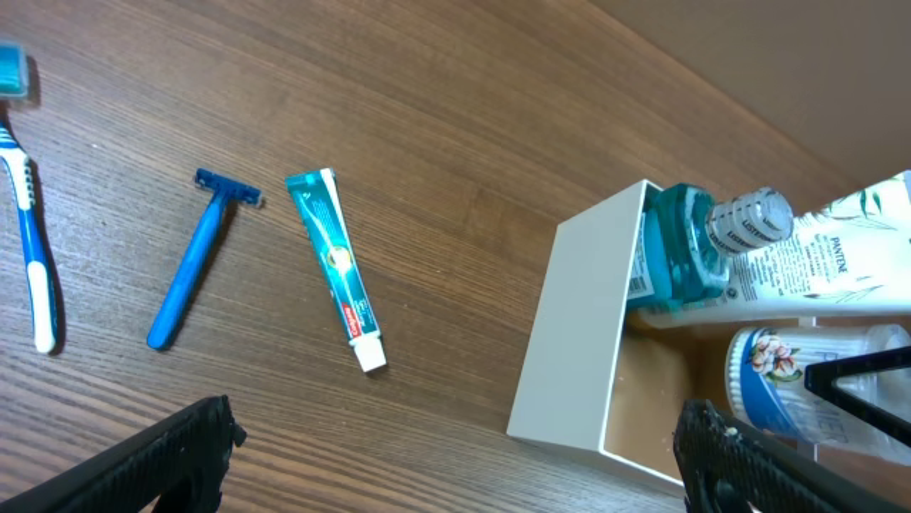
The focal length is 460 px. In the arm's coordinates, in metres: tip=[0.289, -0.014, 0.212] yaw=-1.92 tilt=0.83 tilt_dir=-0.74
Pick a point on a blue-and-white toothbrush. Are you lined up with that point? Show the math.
Blue-and-white toothbrush: at (49, 307)
Spot straight below the gripper: (315, 404)
Gap right in the image ≈ -0.145 m
Gap up in the image ≈ 0.048 m
Image right, in the arm's axes = (cos(yaw), sin(yaw)) = (cos(-1.92), sin(-1.92)) = (-0.342, -0.940)
Image up, in the arm's axes = (-sin(yaw), cos(yaw)) = (0.940, -0.342)
Move = gap right × image right + gap up × image up = -0.145 × (-0.342, -0.940) + 0.048 × (0.940, -0.342) = (0.095, 0.120) m
Target = tip + move = (0.289, -0.014) + (0.095, 0.120) = (0.384, 0.106) m
Length of the move = √(0.095² + 0.120²) = 0.153 m
Lined up (within 0.02 m)? 0.153 ≥ 0.02, so no
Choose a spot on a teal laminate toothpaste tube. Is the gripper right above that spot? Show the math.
Teal laminate toothpaste tube: at (311, 185)
Spot straight below the gripper: (315, 404)
Gap right in the image ≈ -0.019 m
Gap up in the image ≈ 0.144 m
Image right, in the arm's axes = (cos(yaw), sin(yaw)) = (cos(-1.92), sin(-1.92)) = (-0.342, -0.940)
Image up, in the arm's axes = (-sin(yaw), cos(yaw)) = (0.940, -0.342)
Move = gap right × image right + gap up × image up = -0.019 × (-0.342, -0.940) + 0.144 × (0.940, -0.342) = (0.142, -0.031) m
Target = tip + move = (0.289, -0.014) + (0.142, -0.031) = (0.431, -0.045) m
Length of the move = √(0.142² + (-0.031)²) = 0.145 m
Lined up (within 0.02 m)? 0.145 ≥ 0.02, so no
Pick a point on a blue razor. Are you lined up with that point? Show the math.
Blue razor: at (232, 191)
Spot straight below the gripper: (315, 404)
Gap right in the image ≈ -0.067 m
Gap up in the image ≈ 0.130 m
Image right, in the arm's axes = (cos(yaw), sin(yaw)) = (cos(-1.92), sin(-1.92)) = (-0.342, -0.940)
Image up, in the arm's axes = (-sin(yaw), cos(yaw)) = (0.940, -0.342)
Move = gap right × image right + gap up × image up = -0.067 × (-0.342, -0.940) + 0.130 × (0.940, -0.342) = (0.145, 0.019) m
Target = tip + move = (0.289, -0.014) + (0.145, 0.019) = (0.434, 0.005) m
Length of the move = √(0.145² + 0.019²) = 0.146 m
Lined up (within 0.02 m)? 0.146 ≥ 0.02, so no
